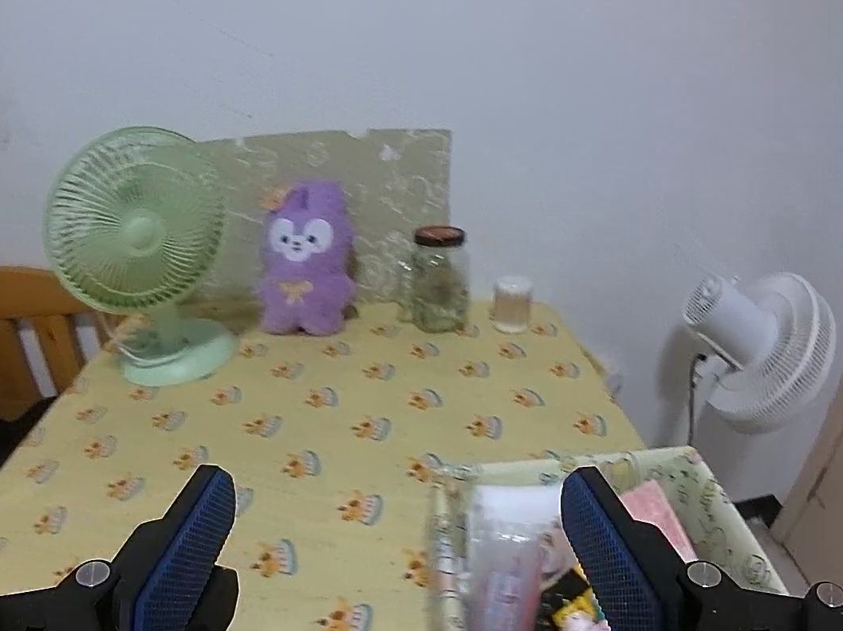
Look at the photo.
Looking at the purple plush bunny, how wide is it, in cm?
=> 12.1 centimetres.
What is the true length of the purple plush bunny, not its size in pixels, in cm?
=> 22.1 centimetres.
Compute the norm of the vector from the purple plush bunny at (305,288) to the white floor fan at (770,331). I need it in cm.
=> 72.7 centimetres.
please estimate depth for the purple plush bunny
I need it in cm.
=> 66.6 centimetres.
